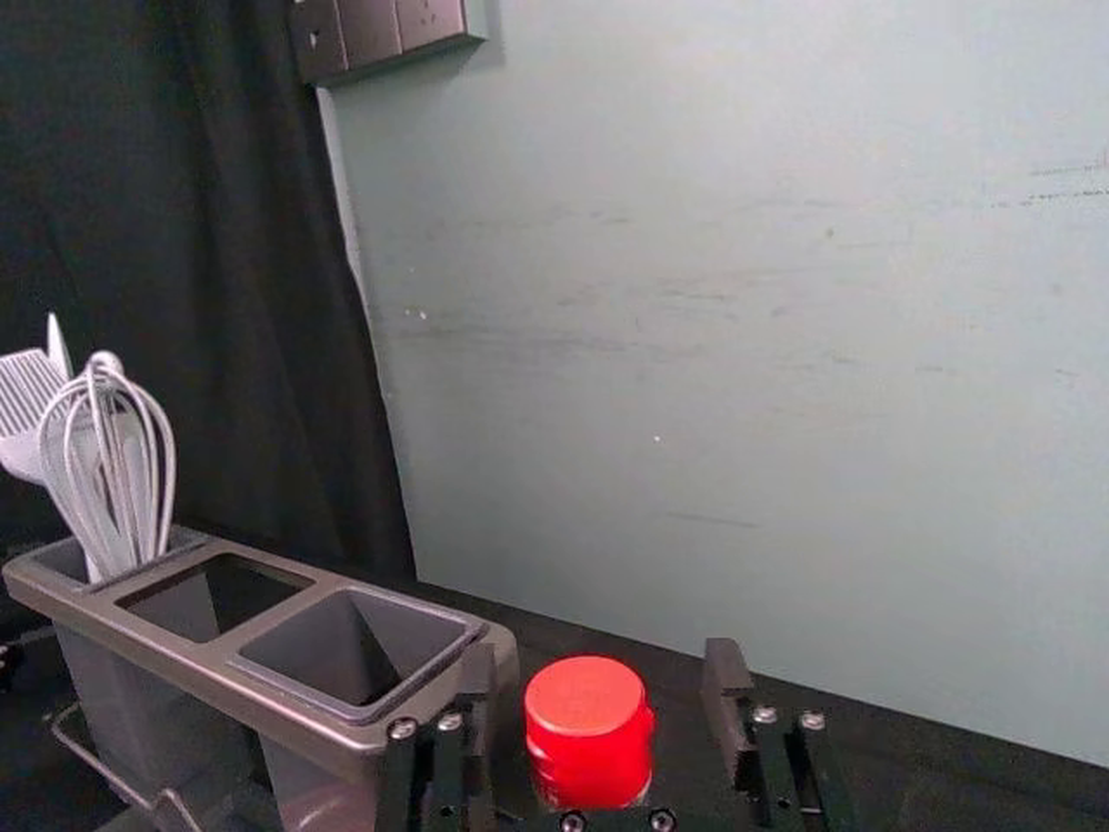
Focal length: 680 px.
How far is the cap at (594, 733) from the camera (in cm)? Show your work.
True size: about 3.1 cm
Edges: (525, 733), (654, 733)
Apparent size = 654 - 525 = 129 px
Distance from the camera = focal length * true size / apparent size = 680 * 3.1 / 129 = 16.3 cm
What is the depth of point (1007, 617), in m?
0.618
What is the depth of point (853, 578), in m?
0.685
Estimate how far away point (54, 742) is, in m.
0.419
